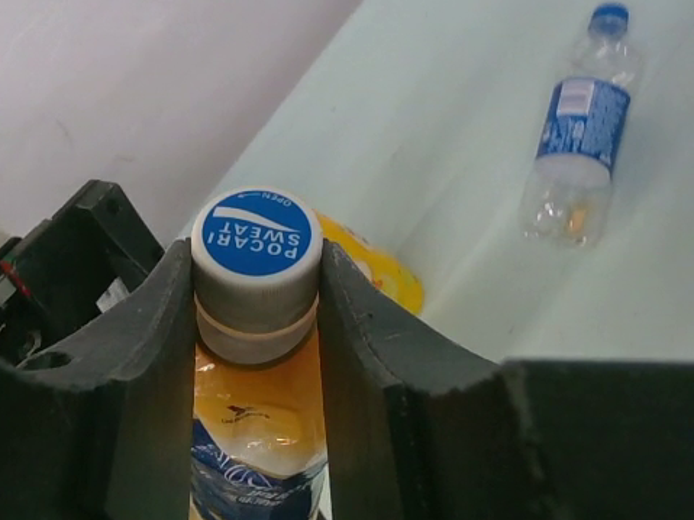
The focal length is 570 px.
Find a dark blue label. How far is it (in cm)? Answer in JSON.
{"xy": [254, 232], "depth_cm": 12.7}
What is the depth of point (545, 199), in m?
0.463
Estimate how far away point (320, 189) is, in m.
0.706
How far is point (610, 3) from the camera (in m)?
0.517
